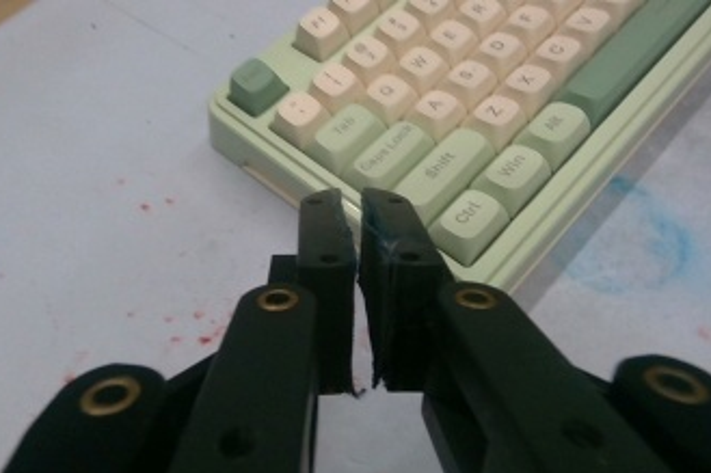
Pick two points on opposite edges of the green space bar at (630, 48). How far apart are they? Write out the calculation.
Physical span ≈ 1.7 cm
Edges: (616, 34), (649, 66)
Span in the image = √((649 − 616)² + (66 − 34)²) = 46 px
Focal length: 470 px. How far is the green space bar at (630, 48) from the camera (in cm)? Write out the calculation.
Depth = focal length × physical span / span in the image = 470 × 1.7 / 46 = 17.4 cm
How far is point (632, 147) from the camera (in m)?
0.168
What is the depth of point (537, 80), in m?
0.167
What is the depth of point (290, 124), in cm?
17.4
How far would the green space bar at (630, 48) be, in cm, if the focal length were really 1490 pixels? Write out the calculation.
Depth = focal length × physical span / span in the image = 1490 × 1.7 / 46 = 55.1 cm
